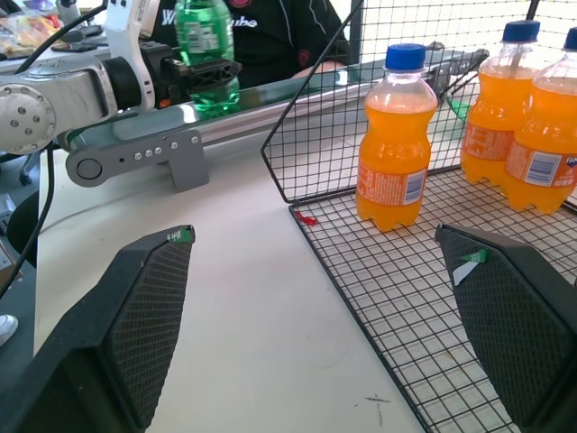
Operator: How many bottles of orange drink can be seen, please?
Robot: Three bottles
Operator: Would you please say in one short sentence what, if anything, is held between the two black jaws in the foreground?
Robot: The two black jaws in the foreground are not holding anything.
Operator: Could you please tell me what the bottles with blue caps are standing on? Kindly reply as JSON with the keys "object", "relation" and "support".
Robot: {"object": "bottles with blue caps", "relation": "on", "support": "black wire grid"}
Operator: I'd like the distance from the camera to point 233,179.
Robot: 43.8 centimeters.
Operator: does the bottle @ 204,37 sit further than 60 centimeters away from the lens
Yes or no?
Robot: No.
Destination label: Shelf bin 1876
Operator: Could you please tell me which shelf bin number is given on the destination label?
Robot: Shelf bin 1876
